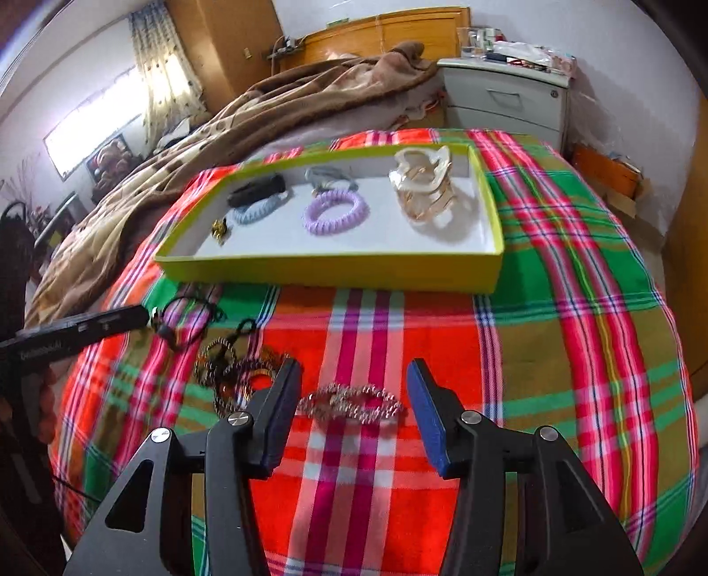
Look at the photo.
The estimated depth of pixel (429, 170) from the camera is 18cm.
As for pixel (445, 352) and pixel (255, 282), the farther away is pixel (255, 282).
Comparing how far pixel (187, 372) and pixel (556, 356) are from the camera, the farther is pixel (187, 372).
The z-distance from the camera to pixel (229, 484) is 5cm.
